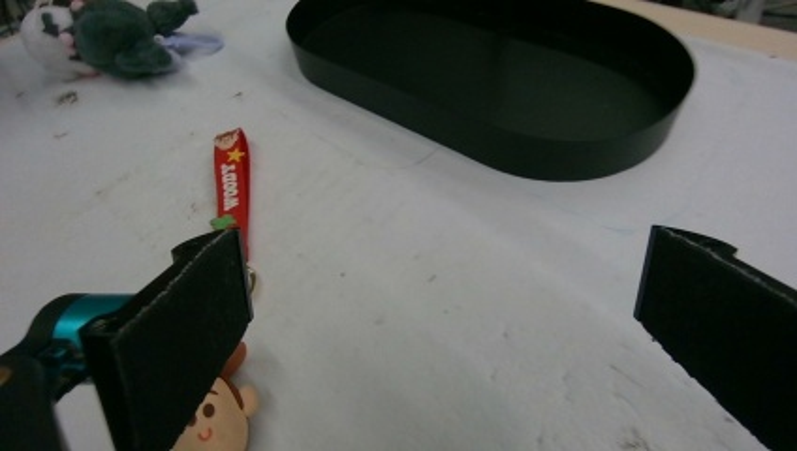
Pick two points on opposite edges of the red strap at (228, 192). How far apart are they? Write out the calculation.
Physical size ≈ 1.8 cm
Edges: (217, 192), (249, 192)
Size in the image = 249 − 217 = 32 px
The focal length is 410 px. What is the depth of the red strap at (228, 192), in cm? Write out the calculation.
Distance from the camera = focal length × physical size ÷ size in the image = 410 × 1.8 ÷ 32 = 23.1 cm
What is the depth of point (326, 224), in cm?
22.5
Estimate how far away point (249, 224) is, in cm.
23.1
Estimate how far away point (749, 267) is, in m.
0.069
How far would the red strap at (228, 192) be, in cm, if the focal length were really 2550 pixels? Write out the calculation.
Distance from the camera = focal length × physical size ÷ size in the image = 2550 × 1.8 ÷ 32 = 143.4 cm
